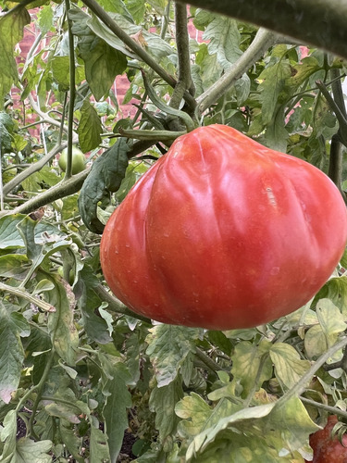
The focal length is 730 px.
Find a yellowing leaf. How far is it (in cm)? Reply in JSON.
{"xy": [288, 364], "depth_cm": 40.4}
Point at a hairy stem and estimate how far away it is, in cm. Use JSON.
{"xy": [236, 69], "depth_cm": 42.8}
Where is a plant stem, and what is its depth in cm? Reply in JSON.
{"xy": [183, 48], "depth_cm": 39.1}
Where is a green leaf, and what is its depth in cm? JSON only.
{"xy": [103, 182], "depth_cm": 41.1}
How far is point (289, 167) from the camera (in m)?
0.33
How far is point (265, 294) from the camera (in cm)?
31.0
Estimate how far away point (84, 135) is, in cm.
47.5
